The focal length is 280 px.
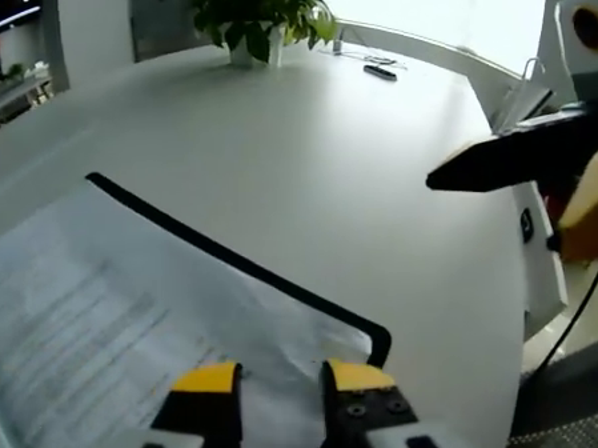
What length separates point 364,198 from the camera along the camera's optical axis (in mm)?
234

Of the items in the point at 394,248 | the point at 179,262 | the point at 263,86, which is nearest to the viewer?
the point at 179,262

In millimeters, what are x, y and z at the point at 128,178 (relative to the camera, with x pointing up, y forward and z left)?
(47, 237, 167)

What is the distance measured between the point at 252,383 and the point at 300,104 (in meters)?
0.391

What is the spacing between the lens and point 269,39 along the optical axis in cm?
56.1

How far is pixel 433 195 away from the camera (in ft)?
0.816

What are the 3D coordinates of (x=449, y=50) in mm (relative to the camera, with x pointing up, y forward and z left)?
(1251, 1515, -1101)

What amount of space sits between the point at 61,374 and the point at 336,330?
0.152m

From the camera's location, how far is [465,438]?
0.308ft

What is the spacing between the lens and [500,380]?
0.382ft

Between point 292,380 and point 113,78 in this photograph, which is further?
point 113,78

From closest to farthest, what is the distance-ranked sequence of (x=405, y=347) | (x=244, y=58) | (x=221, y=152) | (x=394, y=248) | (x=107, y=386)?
(x=107, y=386) < (x=405, y=347) < (x=394, y=248) < (x=221, y=152) < (x=244, y=58)

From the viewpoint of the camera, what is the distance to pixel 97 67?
1.785 meters

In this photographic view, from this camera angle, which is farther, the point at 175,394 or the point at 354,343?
the point at 354,343

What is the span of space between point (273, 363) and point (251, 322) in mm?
25

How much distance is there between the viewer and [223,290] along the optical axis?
0.149 m

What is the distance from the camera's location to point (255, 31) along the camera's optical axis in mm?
501

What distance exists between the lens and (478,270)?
18.2 centimetres

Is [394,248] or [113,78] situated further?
[113,78]

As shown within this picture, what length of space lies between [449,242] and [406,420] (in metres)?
0.171

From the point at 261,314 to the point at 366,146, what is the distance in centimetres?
24.3

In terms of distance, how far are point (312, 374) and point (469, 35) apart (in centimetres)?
230.2

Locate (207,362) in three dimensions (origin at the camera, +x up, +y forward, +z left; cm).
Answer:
(-6.5, 11.6, 4.3)
